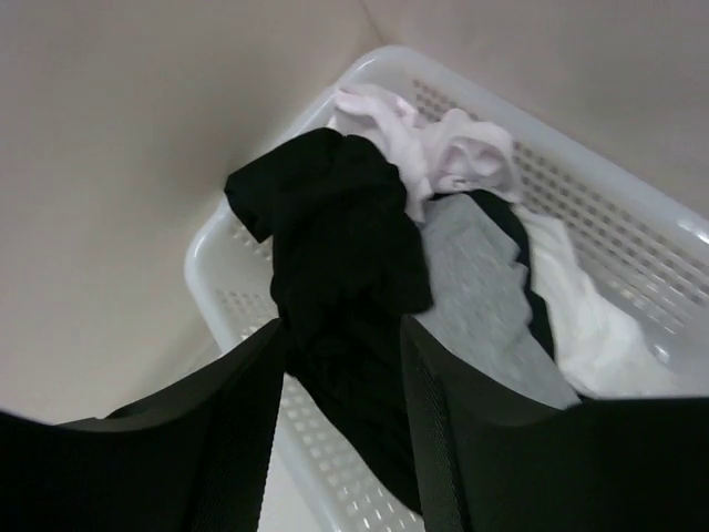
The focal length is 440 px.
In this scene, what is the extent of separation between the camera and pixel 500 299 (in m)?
0.265

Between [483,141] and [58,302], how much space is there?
0.335 m

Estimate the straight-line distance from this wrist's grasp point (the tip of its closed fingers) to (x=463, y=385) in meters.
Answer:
0.067

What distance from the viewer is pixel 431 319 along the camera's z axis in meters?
0.268

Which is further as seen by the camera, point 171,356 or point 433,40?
point 171,356

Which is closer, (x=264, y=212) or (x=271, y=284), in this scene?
(x=271, y=284)

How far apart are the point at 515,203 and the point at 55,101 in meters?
0.288

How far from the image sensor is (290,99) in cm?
34.9

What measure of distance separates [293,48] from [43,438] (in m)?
0.334

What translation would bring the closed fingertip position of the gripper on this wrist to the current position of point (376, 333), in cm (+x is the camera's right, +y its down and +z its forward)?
(1.7, 2.0, 12.2)

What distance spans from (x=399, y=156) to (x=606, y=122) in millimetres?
131

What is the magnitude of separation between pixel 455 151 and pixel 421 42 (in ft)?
0.297

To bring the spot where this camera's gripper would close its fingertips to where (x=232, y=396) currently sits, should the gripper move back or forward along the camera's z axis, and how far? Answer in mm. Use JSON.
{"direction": "back", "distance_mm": 60}

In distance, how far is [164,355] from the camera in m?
0.451

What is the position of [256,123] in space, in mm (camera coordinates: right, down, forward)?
(-79, -116, 344)

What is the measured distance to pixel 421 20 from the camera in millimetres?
291

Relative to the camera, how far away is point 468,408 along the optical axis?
0.240ft

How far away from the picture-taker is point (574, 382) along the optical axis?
27.2 cm

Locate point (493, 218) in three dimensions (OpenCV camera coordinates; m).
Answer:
(0.088, -0.033, 0.279)

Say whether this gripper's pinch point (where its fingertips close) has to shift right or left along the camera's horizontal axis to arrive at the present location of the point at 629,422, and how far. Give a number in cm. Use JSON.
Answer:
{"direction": "right", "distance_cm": 2.6}

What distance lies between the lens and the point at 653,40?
169 millimetres

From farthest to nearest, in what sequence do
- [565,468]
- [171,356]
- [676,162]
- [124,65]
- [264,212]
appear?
[171,356] > [264,212] > [124,65] > [676,162] > [565,468]

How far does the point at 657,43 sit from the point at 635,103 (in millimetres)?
36

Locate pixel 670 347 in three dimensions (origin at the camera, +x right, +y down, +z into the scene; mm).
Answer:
(204, 50, 280)

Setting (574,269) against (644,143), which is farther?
(574,269)

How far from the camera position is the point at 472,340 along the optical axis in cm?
25.9

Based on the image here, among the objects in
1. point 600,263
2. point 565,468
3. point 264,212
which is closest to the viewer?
point 565,468
